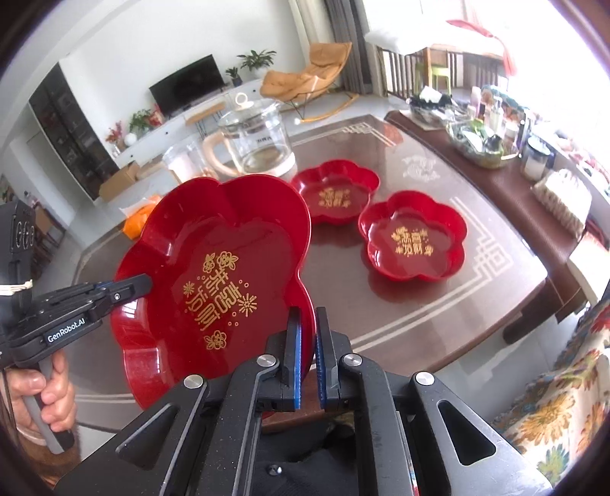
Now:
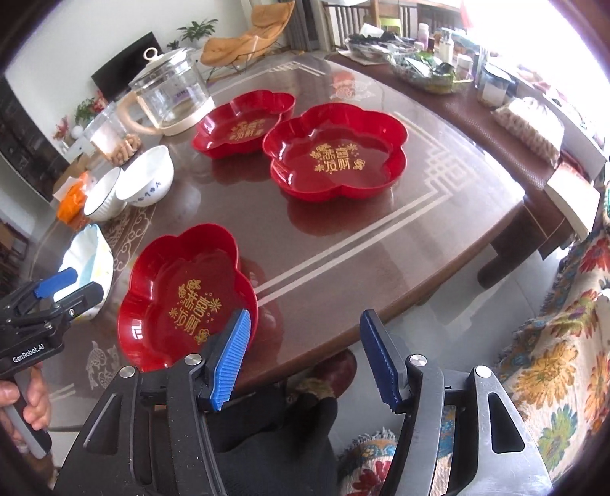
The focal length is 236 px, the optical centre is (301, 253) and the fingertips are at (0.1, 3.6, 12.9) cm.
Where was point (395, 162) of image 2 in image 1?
[456, 254]
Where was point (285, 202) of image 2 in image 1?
[366, 271]
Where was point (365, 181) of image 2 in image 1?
[433, 266]
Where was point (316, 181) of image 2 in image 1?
[397, 263]
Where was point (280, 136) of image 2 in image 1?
[369, 216]
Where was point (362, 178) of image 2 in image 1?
[431, 264]
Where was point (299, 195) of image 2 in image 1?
[386, 275]
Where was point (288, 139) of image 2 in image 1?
[375, 219]
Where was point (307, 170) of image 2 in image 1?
[390, 251]
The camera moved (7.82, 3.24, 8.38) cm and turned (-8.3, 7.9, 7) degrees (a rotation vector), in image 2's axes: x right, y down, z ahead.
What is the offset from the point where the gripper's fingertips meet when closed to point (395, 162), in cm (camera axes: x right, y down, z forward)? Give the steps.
Same point in image 1: (456, 254)
Lens distortion: too large to triangulate
Estimated depth ≈ 24.3 cm
Right of the camera ≈ 10.8 cm
Down from the camera ≈ -10.4 cm
From the fingertips = (right, down, depth) - fingertips = (10.8, -10.4, 24.3) - (0.1, 3.6, 12.9) = (10.7, -14.0, 11.4) cm
If I closed now, would that point be between the fingertips? no
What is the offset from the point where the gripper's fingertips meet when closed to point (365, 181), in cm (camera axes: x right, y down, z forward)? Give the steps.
Same point in image 1: (433, 266)
Lens distortion: too large to triangulate
Estimated depth ≈ 25.6 cm
Right of the camera ≈ 7.3 cm
Down from the camera ≈ -8.3 cm
From the fingertips = (right, down, depth) - fingertips = (7.3, -8.3, 25.6) - (0.1, 3.6, 12.9) = (7.2, -11.9, 12.7) cm
If I closed now, would that point be between the fingertips? no
